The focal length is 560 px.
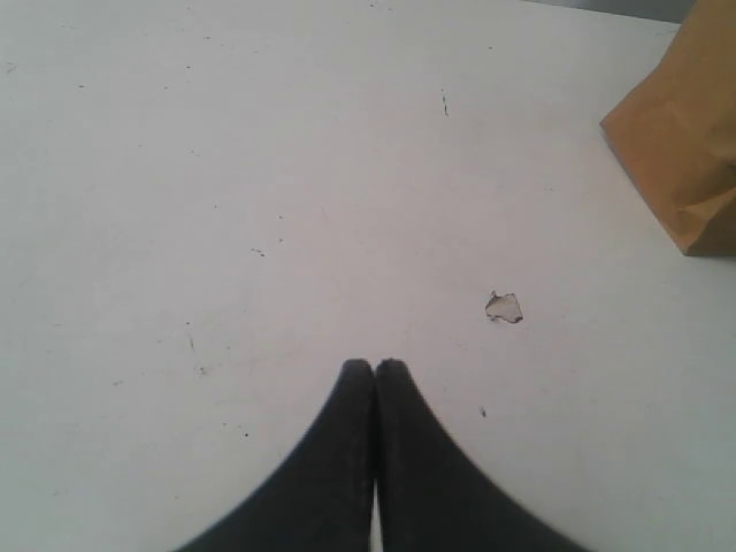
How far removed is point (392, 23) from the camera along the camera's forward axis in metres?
0.57

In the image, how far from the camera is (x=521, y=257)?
1.138ft

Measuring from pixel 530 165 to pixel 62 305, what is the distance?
1.045 feet

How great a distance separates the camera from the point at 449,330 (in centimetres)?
29.8

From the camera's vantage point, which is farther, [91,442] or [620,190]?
[620,190]

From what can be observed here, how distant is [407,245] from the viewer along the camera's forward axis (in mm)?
341

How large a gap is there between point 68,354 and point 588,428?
0.24 m

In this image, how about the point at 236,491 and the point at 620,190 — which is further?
the point at 620,190

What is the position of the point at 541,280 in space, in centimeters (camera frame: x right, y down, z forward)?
(10.3, 1.8, 33.5)

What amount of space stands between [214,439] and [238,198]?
15.9 cm

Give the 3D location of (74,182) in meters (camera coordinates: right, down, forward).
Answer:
(-0.175, -0.041, 0.342)

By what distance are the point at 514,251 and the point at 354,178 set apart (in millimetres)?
115

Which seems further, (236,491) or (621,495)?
(621,495)

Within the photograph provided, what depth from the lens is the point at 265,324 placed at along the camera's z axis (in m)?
0.28

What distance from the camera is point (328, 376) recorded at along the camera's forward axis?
0.27 metres

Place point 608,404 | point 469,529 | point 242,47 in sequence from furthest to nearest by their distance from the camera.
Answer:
1. point 242,47
2. point 608,404
3. point 469,529

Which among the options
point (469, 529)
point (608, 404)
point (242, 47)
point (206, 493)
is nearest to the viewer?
point (469, 529)

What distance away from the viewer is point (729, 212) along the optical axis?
341mm

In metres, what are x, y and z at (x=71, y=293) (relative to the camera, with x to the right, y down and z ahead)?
(-0.146, 0.022, 0.284)

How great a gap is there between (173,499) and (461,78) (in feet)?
1.34

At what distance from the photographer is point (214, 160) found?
37.5cm

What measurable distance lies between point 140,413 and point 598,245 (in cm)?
28.3

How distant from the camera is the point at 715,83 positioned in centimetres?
33.0
